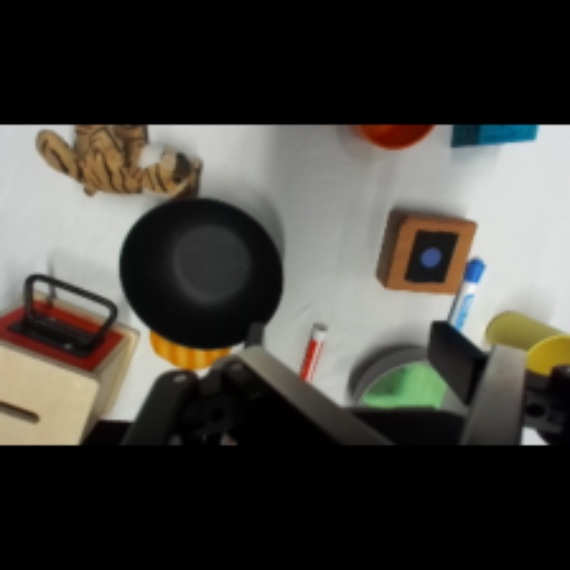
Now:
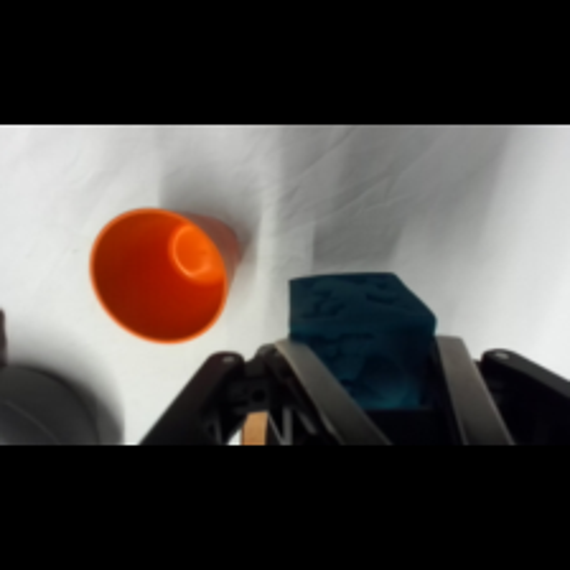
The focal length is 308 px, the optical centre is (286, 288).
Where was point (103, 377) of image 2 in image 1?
[273, 221]
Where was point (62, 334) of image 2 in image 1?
[247, 183]
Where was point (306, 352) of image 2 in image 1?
on the gripper
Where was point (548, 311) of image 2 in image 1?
out of view
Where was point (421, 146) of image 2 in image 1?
out of view
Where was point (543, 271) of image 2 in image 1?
out of view
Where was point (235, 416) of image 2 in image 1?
on the gripper
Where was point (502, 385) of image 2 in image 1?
on the gripper
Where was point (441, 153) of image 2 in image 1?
out of view
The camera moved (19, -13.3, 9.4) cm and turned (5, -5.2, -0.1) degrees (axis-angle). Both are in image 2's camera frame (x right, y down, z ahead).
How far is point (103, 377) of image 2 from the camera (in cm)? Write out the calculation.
In image 1: (273, 221)
Lens distortion: small
Without the rotation = (273, 221) rotated by (-5, 5.2, 0.1) degrees = (301, 249)
Shift in x = 301 - 103 = 198 px
Pixels from centre = 301 - 286 = 15 px
Depth = (focal length * move right - pixels from centre * move ahead) / shift = (308 * 19 - 15 * 9.4) / 198 = (5852 - 141) / 198 = 5711 / 198 = 28.8 cm
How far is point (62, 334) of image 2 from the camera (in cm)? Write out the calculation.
In image 1: (247, 183)
Lens distortion: small
Without the rotation = (247, 183) rotated by (-5, 5.2, 0.1) degrees = (276, 213)
Shift in x = 276 - 62 = 214 px
Pixels from centre = 276 - 286 = -10 px
Depth = (focal length * move right - pixels from centre * move ahead) / shift = (308 * 19 - (-10) * 9.4) / 214 = (5852 - (-94)) / 214 = 5946 / 214 = 27.8 cm
